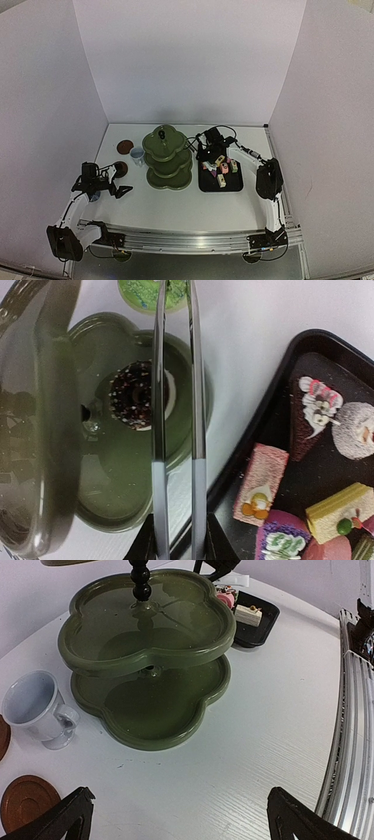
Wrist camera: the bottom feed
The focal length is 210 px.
> Say the depth of the aluminium rail at (352, 735). (in centimeters) Reply in plain English.
The depth of the aluminium rail at (352, 735) is 30.3 cm.
> If I'm looking through this camera, how far away is point (220, 665)? (in centimeters) Reply in plain English.
Seen from the camera, point (220, 665) lies at a depth of 37.6 cm.
> Estimate the depth separation of point (234, 642) relative to point (182, 742). (in centimeters) Reply in plain English.
With point (182, 742) set to zero depth, point (234, 642) sits at 13.1 cm.
